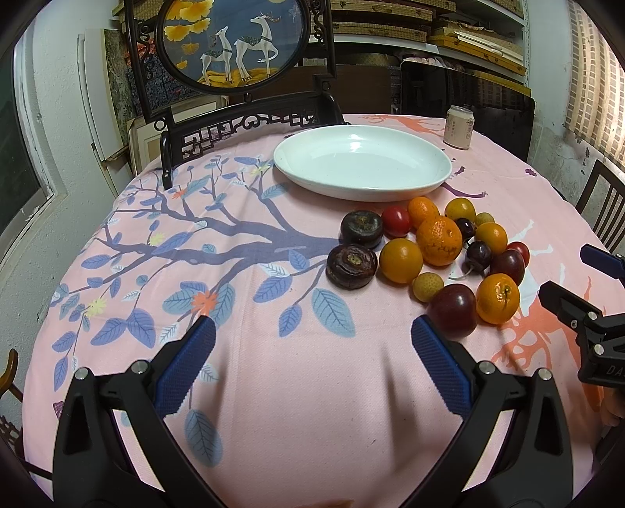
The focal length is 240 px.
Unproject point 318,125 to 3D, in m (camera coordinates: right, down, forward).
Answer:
(0.016, -0.282, 0.504)

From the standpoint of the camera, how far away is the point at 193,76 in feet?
1.026

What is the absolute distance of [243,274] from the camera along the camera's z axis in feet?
0.665

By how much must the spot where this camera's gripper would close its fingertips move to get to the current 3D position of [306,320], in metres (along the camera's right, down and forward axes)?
(-0.004, 0.019, 0.041)

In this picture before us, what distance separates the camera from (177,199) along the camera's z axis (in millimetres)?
321

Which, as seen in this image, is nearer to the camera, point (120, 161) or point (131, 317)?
point (131, 317)

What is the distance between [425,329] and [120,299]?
269 mm

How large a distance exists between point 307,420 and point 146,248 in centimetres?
26.0

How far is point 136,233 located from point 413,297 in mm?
345

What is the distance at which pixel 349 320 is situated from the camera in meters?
0.172

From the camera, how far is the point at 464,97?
5.186 feet

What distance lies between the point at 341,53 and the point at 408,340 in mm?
1327

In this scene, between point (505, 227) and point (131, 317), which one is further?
point (505, 227)

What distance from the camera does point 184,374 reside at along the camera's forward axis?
75 millimetres

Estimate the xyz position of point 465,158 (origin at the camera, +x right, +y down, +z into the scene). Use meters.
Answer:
(0.296, -0.174, 0.372)

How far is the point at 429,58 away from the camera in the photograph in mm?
873

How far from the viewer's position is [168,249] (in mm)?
240

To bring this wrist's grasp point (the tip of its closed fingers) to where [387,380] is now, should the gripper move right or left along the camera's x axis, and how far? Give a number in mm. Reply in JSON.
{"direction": "right", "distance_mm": 49}

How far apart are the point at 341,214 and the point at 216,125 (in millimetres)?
333

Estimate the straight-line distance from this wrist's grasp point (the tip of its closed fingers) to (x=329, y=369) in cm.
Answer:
4.9

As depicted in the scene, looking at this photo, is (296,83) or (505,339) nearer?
(505,339)

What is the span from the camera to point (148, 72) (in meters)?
0.266

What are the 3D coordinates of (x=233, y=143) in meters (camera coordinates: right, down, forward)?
(-0.167, -0.222, 0.460)

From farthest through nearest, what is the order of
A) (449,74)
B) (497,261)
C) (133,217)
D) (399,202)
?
1. (449,74)
2. (133,217)
3. (399,202)
4. (497,261)

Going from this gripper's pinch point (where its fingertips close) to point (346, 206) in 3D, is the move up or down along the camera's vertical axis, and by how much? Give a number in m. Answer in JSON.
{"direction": "up", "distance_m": 0.082}

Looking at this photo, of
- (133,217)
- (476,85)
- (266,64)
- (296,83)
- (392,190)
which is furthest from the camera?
(476,85)

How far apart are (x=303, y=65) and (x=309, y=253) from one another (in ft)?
3.859
